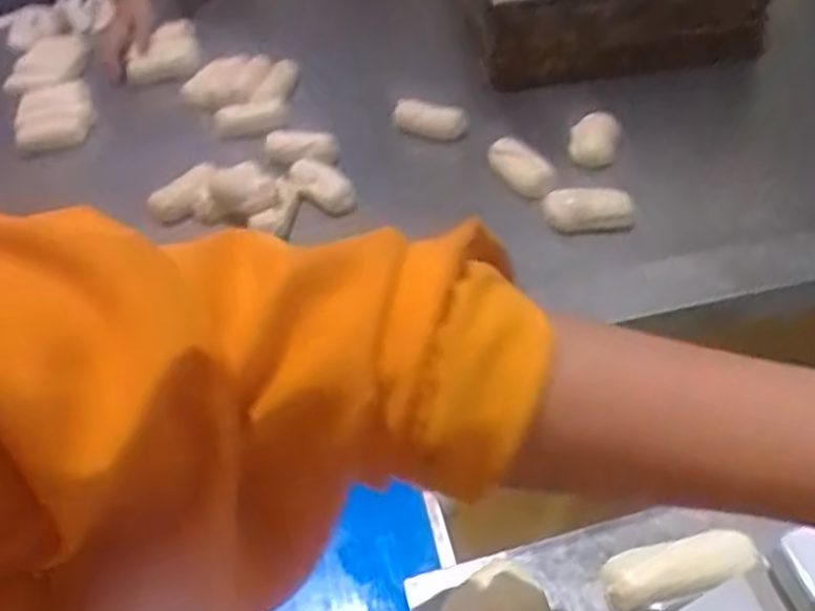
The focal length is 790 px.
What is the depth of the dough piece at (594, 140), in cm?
87.9
